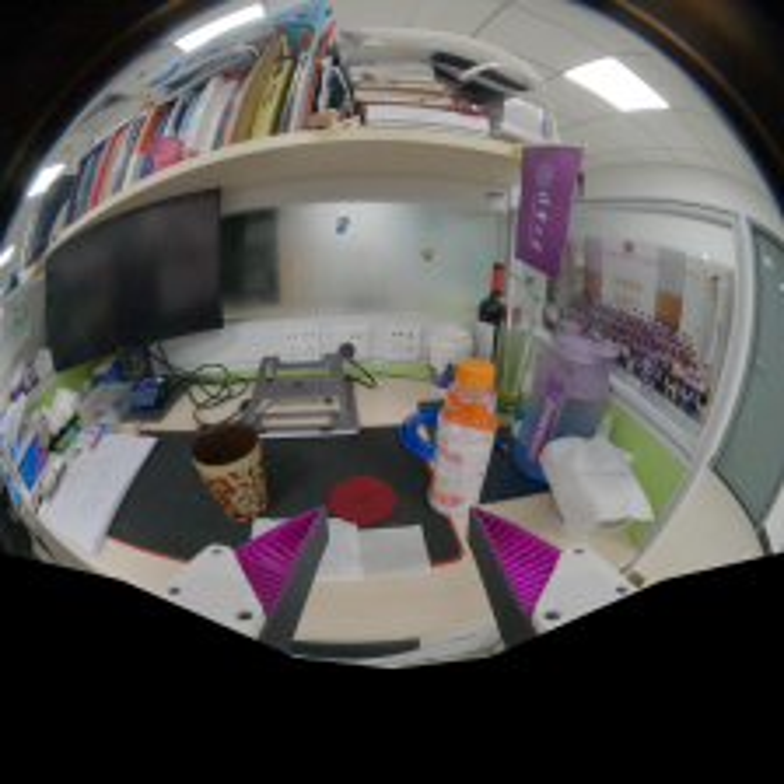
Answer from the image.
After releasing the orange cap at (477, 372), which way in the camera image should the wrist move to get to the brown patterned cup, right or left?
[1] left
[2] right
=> 1
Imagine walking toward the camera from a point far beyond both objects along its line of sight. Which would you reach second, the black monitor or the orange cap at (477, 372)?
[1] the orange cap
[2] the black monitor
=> 1
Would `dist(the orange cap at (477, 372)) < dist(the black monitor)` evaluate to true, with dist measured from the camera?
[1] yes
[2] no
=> 1
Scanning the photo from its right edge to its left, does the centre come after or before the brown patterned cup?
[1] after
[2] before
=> 2
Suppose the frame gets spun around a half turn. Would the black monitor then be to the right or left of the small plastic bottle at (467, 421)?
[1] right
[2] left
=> 1
